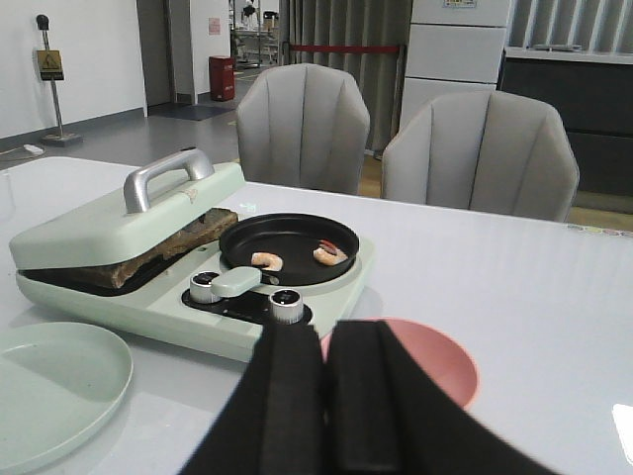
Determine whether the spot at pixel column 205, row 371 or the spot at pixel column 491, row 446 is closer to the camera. The spot at pixel column 491, row 446.
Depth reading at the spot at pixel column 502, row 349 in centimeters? Approx. 52.5 centimeters.
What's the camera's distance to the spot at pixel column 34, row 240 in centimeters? Approx. 49.3 centimeters.
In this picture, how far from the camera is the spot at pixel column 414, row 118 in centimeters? Approx. 133.1 centimeters.
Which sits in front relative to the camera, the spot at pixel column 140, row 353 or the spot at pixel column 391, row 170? The spot at pixel column 140, row 353.
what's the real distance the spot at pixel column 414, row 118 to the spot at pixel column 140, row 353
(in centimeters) Approx. 104.1 centimeters.
